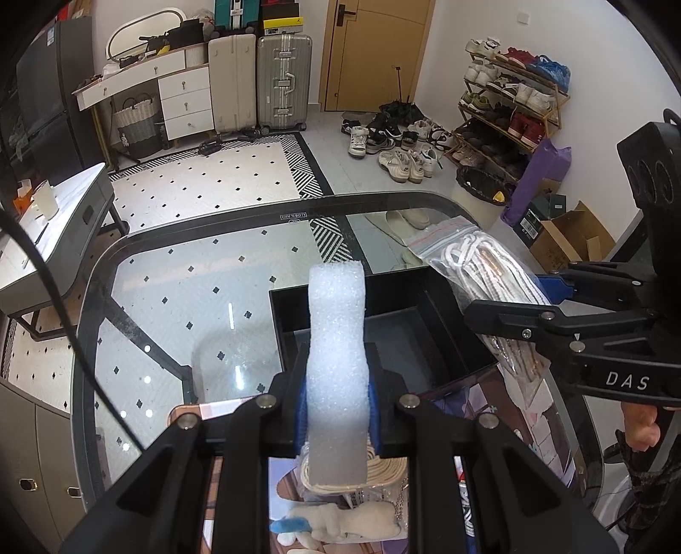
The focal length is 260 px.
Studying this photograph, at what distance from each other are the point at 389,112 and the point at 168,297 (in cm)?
209.9

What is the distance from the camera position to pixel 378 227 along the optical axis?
1.053 meters

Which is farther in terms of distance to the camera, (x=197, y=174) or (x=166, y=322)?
(x=197, y=174)

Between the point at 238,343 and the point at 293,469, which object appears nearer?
the point at 293,469

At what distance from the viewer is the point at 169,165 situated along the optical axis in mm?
1253

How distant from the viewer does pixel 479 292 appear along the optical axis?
0.126m

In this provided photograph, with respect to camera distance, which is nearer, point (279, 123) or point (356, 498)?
point (356, 498)

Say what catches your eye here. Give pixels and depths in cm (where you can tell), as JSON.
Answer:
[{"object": "glass table", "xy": [179, 298]}, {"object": "white foam strip", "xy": [336, 341], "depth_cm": 9.9}, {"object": "black box", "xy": [426, 337], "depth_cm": 28.3}]

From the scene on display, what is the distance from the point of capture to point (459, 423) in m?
0.069

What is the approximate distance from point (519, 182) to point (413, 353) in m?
1.370

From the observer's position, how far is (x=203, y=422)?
6.7cm

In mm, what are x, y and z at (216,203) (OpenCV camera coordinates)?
(-547, -355, 1045)

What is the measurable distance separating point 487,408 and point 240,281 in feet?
2.571

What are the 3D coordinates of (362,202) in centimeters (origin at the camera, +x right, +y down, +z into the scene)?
(4.1, -14.2, 44.6)

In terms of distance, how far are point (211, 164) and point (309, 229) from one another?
2.671 ft

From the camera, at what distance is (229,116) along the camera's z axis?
1.361 m

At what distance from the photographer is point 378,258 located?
0.951 metres

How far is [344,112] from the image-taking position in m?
1.989
